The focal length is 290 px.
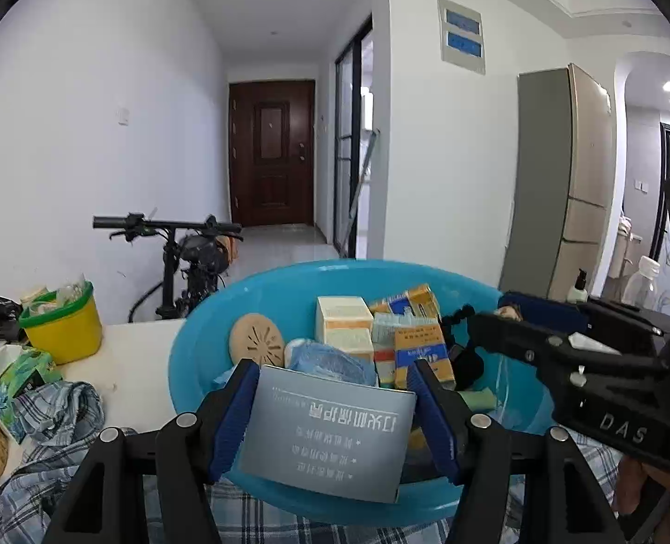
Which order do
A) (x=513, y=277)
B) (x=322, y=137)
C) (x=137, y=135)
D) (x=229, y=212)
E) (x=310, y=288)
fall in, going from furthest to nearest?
(x=229, y=212)
(x=322, y=137)
(x=513, y=277)
(x=137, y=135)
(x=310, y=288)

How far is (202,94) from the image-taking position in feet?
6.629

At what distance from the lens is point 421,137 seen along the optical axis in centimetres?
136.5

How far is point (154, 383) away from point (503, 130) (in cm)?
199.5

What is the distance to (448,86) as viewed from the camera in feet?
4.153

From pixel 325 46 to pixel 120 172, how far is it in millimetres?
3026

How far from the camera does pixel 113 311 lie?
2.834ft

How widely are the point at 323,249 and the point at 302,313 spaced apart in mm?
2993

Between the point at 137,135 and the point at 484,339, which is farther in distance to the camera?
the point at 137,135

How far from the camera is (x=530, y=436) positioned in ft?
0.205

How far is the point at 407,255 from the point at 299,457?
1.591m

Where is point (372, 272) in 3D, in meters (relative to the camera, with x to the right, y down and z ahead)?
(0.050, 0.001, 0.385)

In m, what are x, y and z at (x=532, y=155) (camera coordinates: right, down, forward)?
(1.218, -0.744, 1.348)

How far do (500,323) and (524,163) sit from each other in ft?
6.182

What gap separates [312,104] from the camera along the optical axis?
3.508 meters

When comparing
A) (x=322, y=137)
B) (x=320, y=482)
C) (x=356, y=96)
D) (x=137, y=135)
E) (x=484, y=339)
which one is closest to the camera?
(x=320, y=482)

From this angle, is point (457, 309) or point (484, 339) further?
point (457, 309)

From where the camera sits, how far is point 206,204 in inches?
98.00

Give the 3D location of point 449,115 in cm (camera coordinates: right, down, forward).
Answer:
(63.7, -88.5, 133.6)

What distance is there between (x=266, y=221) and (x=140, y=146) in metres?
2.971

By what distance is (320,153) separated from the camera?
3512mm

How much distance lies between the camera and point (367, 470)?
0.273ft

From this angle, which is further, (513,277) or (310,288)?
(513,277)
